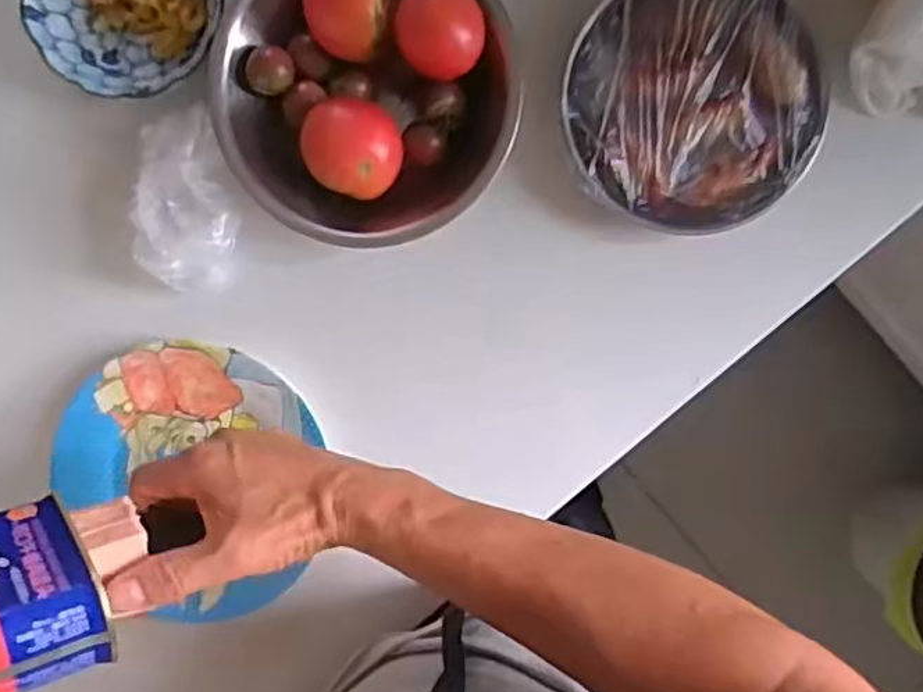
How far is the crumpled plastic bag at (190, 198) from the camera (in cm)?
50.9
